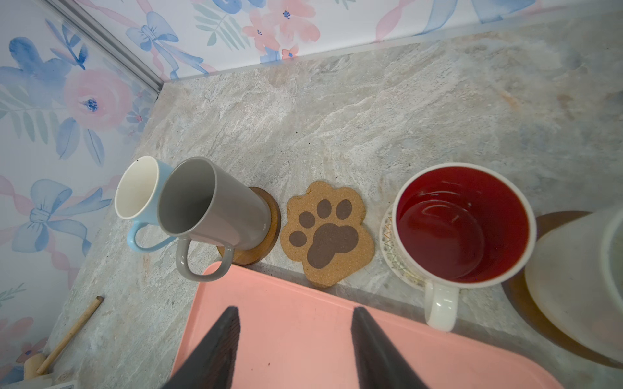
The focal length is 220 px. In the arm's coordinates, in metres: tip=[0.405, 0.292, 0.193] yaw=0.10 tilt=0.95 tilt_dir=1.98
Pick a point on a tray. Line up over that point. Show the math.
Tray: pixel (295, 345)
Where the gripper would land: (354, 306)
Gap right in the image: about -0.071 m
Gap up in the image: about -0.037 m
Image right, in the arm's axes = (cos(yaw), sin(yaw)) = (cos(0.10), sin(0.10)) = (0.995, 0.100)
Image up, in the arm's axes = (-sin(yaw), cos(yaw)) = (-0.100, 0.995)
Move = gap right * image right + gap up * image up = -0.071 * (0.995, 0.100) + (-0.037) * (-0.100, 0.995) = (-0.067, -0.044) m
Target = tip + move = (0.405, 0.292) + (-0.067, -0.044) = (0.338, 0.248) m
Length of the move = sqrt((-0.067)^2 + (-0.044)^2) = 0.080 m
Lined up to begin with (within 0.02 m)? 0.080 >= 0.02, so no
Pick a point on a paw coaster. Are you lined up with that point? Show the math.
Paw coaster: pixel (325, 238)
Where the gripper would land: (354, 306)
Gap right in the image: about -0.026 m
Gap up in the image: about 0.072 m
Image right, in the arm's axes = (cos(yaw), sin(yaw)) = (cos(0.10), sin(0.10)) = (0.995, 0.100)
Image up, in the arm's axes = (-sin(yaw), cos(yaw)) = (-0.100, 0.995)
Move = gap right * image right + gap up * image up = -0.026 * (0.995, 0.100) + 0.072 * (-0.100, 0.995) = (-0.033, 0.069) m
Target = tip + move = (0.405, 0.292) + (-0.033, 0.069) = (0.372, 0.361) m
Length of the move = sqrt((-0.033)^2 + 0.069^2) = 0.076 m
Lined up (within 0.02 m)? 0.076 >= 0.02, so no
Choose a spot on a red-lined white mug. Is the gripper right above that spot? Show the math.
Red-lined white mug: pixel (464, 223)
Where the gripper would land: (354, 306)
Gap right in the image: about 0.118 m
Gap up in the image: about 0.071 m
Image right, in the arm's axes = (cos(yaw), sin(yaw)) = (cos(0.10), sin(0.10)) = (0.995, 0.100)
Image up, in the arm's axes = (-sin(yaw), cos(yaw)) = (-0.100, 0.995)
Move = gap right * image right + gap up * image up = 0.118 * (0.995, 0.100) + 0.071 * (-0.100, 0.995) = (0.110, 0.082) m
Target = tip + move = (0.405, 0.292) + (0.110, 0.082) = (0.515, 0.374) m
Length of the move = sqrt(0.110^2 + 0.082^2) = 0.137 m
Lined up (within 0.02 m)? 0.137 >= 0.02, so no
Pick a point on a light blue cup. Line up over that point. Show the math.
Light blue cup: pixel (139, 188)
Where the gripper would land: (354, 306)
Gap right in the image: about -0.279 m
Gap up in the image: about 0.150 m
Image right, in the arm's axes = (cos(yaw), sin(yaw)) = (cos(0.10), sin(0.10)) = (0.995, 0.100)
Image up, in the arm's axes = (-sin(yaw), cos(yaw)) = (-0.100, 0.995)
Move = gap right * image right + gap up * image up = -0.279 * (0.995, 0.100) + 0.150 * (-0.100, 0.995) = (-0.293, 0.121) m
Target = tip + move = (0.405, 0.292) + (-0.293, 0.121) = (0.112, 0.413) m
Length of the move = sqrt((-0.293)^2 + 0.121^2) = 0.317 m
Lined up to begin with (within 0.02 m)? 0.317 >= 0.02, so no
